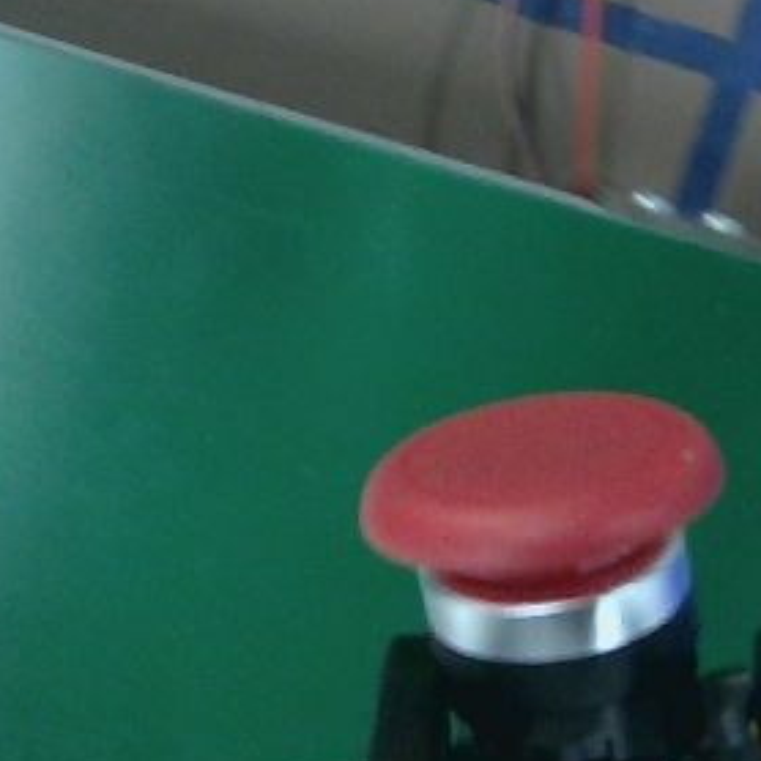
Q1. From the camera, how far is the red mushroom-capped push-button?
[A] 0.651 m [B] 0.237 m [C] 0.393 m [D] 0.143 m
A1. D

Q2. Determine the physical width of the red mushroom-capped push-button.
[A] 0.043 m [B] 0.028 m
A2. A

